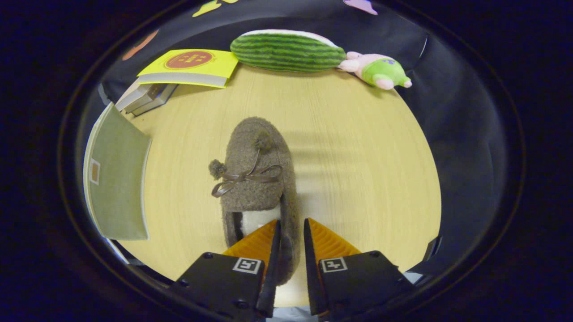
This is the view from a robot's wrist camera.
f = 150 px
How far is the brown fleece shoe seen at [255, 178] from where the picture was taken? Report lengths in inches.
5.2 inches
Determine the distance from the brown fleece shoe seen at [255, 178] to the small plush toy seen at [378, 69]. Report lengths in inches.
14.9 inches
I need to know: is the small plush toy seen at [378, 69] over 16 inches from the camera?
No
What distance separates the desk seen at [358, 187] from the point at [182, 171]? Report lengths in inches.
12.3 inches
